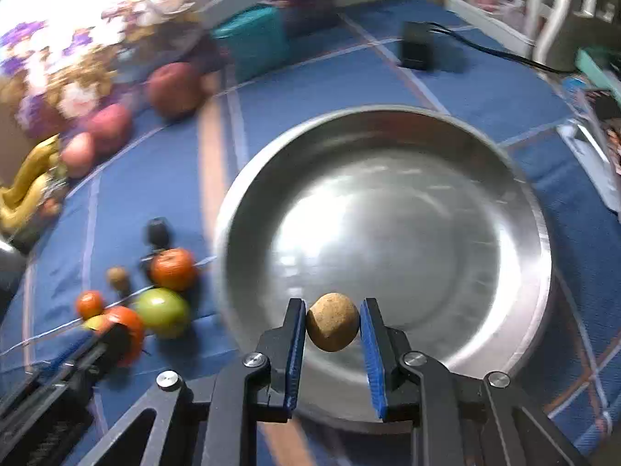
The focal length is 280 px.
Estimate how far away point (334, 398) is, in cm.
14.7
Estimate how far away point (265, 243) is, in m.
0.214
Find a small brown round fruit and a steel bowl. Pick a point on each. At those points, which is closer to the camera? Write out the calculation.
Small brown round fruit: pixel (333, 328), depth ≈ 10.8 cm
Steel bowl: pixel (529, 204), depth ≈ 16.5 cm
Depths: 10.8 < 16.5
Closer to the camera: small brown round fruit
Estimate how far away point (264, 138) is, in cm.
26.6
